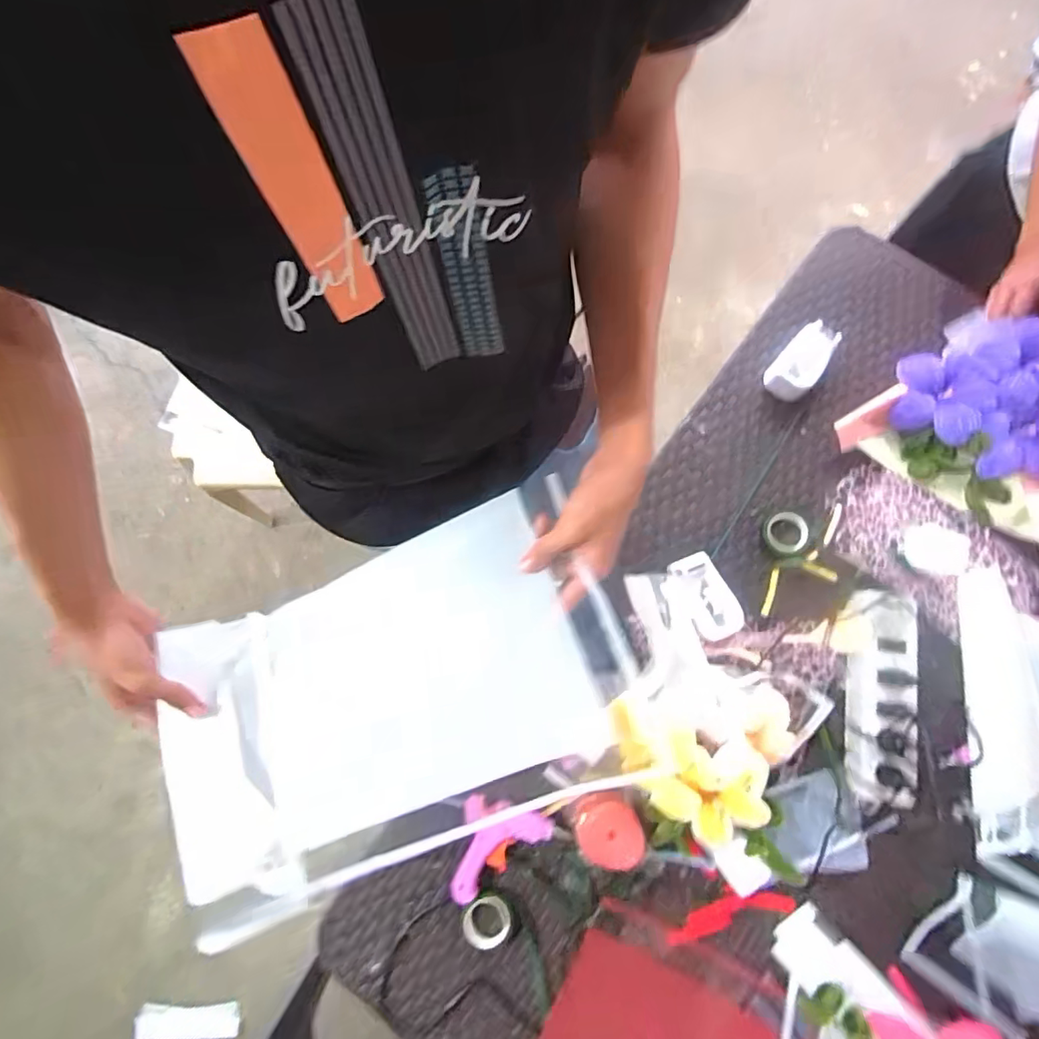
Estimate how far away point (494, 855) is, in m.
0.631
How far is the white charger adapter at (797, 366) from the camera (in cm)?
71.5
